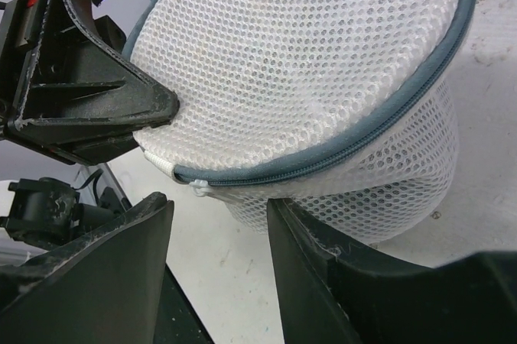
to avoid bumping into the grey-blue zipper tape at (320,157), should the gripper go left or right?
left
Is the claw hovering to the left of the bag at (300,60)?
yes
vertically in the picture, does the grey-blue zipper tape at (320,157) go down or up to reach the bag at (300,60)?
up
